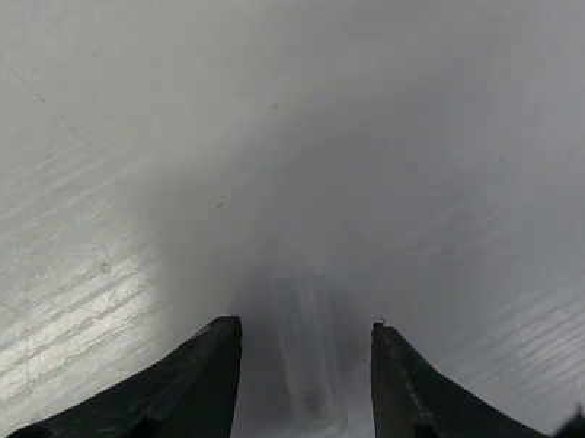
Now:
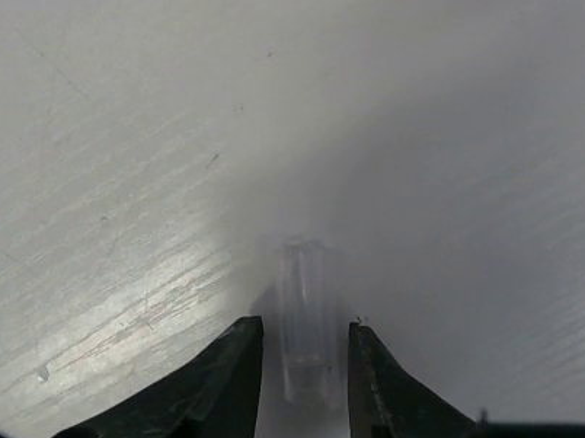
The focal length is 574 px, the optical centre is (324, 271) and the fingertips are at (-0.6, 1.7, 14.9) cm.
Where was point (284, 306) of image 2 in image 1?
[281, 331]
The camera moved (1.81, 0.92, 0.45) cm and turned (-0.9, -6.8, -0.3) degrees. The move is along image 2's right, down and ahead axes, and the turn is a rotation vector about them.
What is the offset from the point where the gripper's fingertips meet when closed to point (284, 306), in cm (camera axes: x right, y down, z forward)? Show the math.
Same point in image 1: (281, 331)
Lens distortion: small
With the camera's turn undone = (281, 331) rotated by (0.9, 6.8, 0.3) degrees = (349, 322)
Disparity in x = 349 - 284 = 65 px
Pixels from centre = 349 - 324 = 25 px
Depth = (focal length * move right - pixels from centre * move ahead) / disparity = (574 * 1.81 - 25 * 0.45) / 65 = (1038.94 - 11.25) / 65 = 1027.69 / 65 = 15.8 cm
Right of the camera = (x - centre x) * depth / focal length = (284 - 324) * 15.8 / 574 = -1.1 cm
Down from the camera = (y - centre y) * depth / focal length = (306 - 271) * 15.8 / 574 = 1.0 cm
From the fingertips = (right, down, depth) - fingertips = (-1.1, 1.0, 15.8) - (-0.6, 1.7, 14.9) = (-0.5, -0.7, 0.9) cm
Would closing now pinch that exact spot? maybe
